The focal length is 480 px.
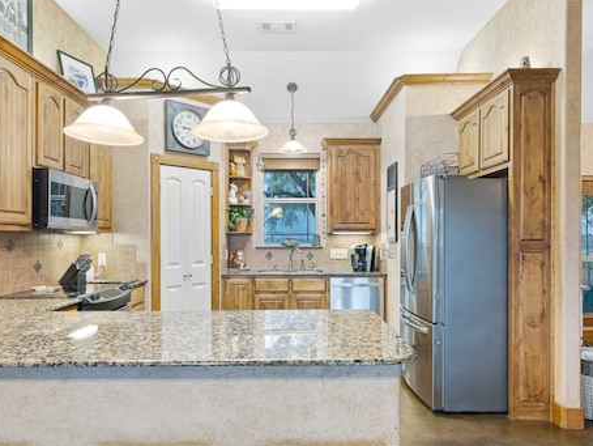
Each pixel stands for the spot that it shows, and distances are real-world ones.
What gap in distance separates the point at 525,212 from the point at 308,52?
2709 millimetres

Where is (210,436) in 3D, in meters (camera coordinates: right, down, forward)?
(-0.28, 0.70, 1.55)

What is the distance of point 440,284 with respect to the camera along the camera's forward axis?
3356 mm

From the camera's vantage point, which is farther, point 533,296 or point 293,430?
point 533,296

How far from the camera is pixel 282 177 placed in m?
6.00

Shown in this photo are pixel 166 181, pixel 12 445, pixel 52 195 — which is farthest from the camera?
pixel 166 181

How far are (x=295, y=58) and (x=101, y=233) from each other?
8.44 ft

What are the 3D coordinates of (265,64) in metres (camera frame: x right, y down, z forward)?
(-0.32, -1.63, 5.01)

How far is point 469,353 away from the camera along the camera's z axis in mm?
3318

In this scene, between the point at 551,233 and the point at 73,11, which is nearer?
the point at 551,233

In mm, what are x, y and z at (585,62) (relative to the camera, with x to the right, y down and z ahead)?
(2909, -1611, 4950)

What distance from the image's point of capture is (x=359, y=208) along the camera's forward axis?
18.1 feet

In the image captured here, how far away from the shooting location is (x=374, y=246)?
5.59 metres

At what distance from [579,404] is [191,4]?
3.94 m

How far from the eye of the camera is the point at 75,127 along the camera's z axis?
82.2 inches

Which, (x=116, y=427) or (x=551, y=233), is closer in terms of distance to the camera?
(x=116, y=427)

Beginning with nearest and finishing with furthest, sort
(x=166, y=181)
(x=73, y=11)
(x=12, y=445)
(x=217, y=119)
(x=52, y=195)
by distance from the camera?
(x=12, y=445) < (x=217, y=119) < (x=52, y=195) < (x=73, y=11) < (x=166, y=181)

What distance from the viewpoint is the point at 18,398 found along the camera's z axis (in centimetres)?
152

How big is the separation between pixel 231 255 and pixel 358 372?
14.2 ft

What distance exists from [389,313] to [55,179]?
138 inches

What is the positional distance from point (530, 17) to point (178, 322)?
3218 mm

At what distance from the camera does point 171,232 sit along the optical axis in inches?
180

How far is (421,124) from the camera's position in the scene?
428cm
